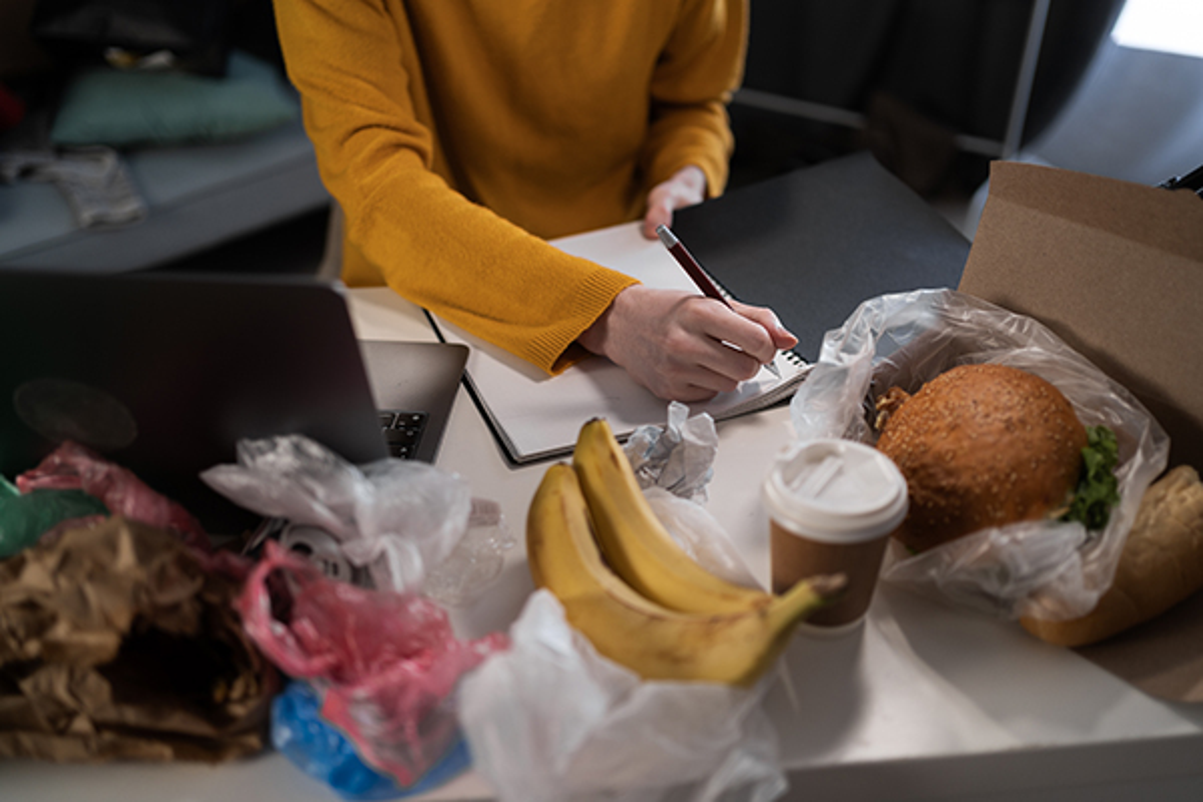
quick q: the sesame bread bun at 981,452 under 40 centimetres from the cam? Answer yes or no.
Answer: no
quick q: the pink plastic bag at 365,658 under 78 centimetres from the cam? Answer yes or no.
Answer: yes
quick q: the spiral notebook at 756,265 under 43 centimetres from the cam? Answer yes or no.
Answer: no
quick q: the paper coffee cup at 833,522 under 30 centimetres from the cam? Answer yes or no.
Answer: no
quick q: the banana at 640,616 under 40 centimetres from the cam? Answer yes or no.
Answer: no
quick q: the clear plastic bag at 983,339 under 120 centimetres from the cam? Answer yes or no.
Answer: yes
